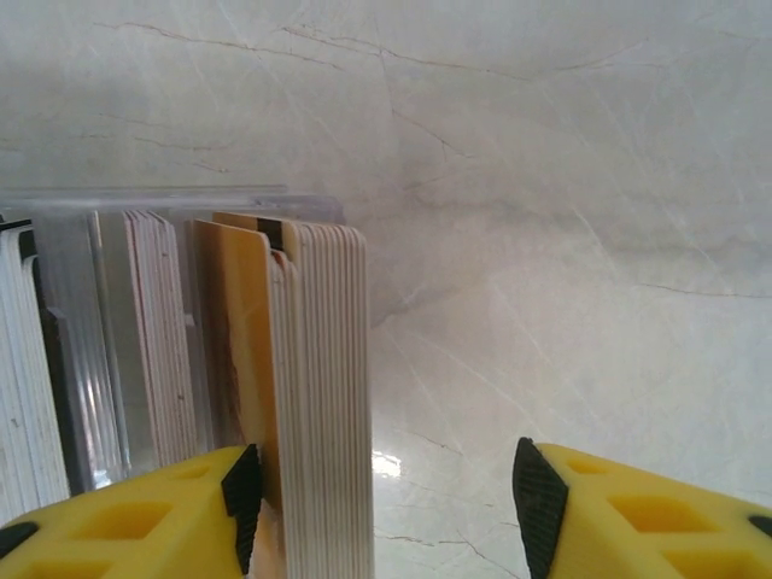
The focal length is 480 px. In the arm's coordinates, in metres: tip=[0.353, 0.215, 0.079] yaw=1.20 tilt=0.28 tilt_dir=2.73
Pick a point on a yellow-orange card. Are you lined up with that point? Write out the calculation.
Yellow-orange card: pixel (235, 350)
Spot straight below the gripper: (387, 470)
Gap right in the image ≈ -0.030 m
Gap up in the image ≈ 0.024 m
Image right, in the arm's axes = (cos(yaw), sin(yaw)) = (cos(1.20), sin(1.20)) = (0.362, 0.932)
Image up, in the arm's axes = (-sin(yaw), cos(yaw)) = (-0.932, 0.362)
Move = gap right × image right + gap up × image up = -0.030 × (0.362, 0.932) + 0.024 × (-0.932, 0.362) = (-0.033, -0.019) m
New position = tip + move = (0.353, 0.215) + (-0.033, -0.019) = (0.320, 0.196) m
Length of the move = √((-0.033)² + (-0.019)²) = 0.038 m
Lined up (within 0.02 m)? 0.038 ≥ 0.02, so no
